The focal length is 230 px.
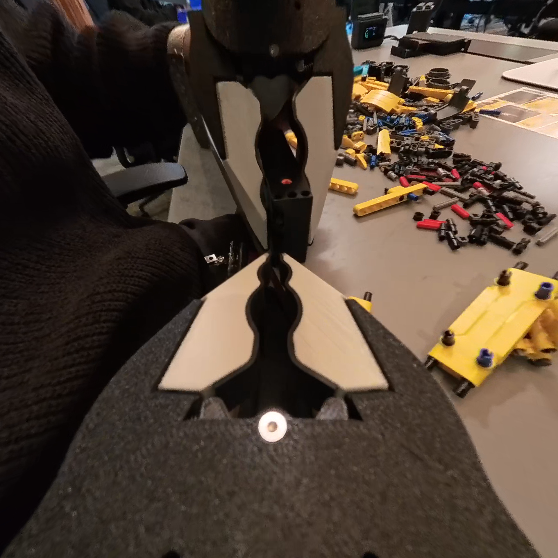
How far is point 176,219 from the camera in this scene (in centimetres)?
86.3

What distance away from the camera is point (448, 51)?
49.9cm

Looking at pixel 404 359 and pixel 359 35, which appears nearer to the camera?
pixel 404 359

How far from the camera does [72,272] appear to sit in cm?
15.3

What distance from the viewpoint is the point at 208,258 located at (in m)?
0.282

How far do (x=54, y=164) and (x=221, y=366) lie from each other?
204mm

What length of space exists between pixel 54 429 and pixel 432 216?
0.273 metres

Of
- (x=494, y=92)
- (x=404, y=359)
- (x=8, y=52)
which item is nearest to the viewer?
(x=404, y=359)

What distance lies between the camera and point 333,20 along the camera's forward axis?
0.130 m

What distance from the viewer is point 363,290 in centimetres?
15.9

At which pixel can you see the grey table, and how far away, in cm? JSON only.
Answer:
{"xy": [504, 446], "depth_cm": 10.3}

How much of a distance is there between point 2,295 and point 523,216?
347 millimetres

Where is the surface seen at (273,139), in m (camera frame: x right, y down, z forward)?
(-0.004, -0.107, 0.179)

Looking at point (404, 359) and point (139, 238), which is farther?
point (139, 238)

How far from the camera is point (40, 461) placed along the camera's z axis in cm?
10.6

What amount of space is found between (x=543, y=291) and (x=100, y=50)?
389mm

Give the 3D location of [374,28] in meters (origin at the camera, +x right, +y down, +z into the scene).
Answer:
(0.236, -0.618, 0.578)

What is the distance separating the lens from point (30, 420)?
0.104m
